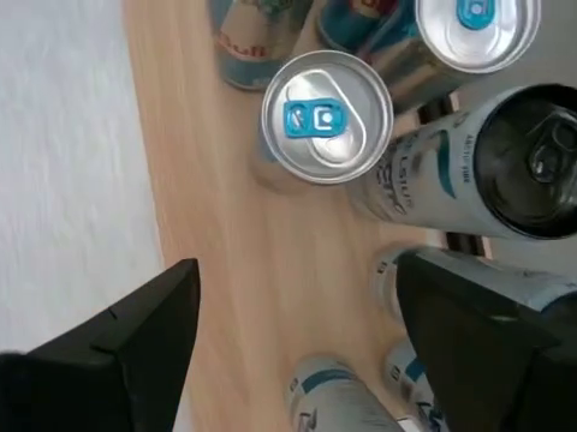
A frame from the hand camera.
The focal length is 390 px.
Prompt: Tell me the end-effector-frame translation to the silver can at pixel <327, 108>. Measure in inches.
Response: Move 0.6 inches right, 1.6 inches up and 2.4 inches forward.

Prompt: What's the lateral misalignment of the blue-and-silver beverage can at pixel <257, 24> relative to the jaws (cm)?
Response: It comes to 1.2 centimetres left.

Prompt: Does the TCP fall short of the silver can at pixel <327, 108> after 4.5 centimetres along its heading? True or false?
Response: True

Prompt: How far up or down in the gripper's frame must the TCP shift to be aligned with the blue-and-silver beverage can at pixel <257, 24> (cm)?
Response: It's 7.6 centimetres up.

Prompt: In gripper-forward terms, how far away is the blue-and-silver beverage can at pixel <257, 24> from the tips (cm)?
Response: Estimated 10.5 centimetres.

